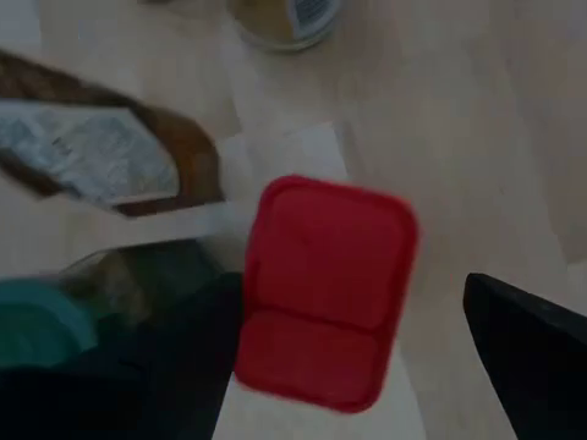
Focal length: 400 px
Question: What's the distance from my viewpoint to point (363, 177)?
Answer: 19.2cm

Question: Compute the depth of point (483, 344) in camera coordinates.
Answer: 9.3cm

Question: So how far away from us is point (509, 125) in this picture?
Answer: 18.3cm

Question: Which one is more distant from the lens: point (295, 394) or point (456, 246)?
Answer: point (456, 246)

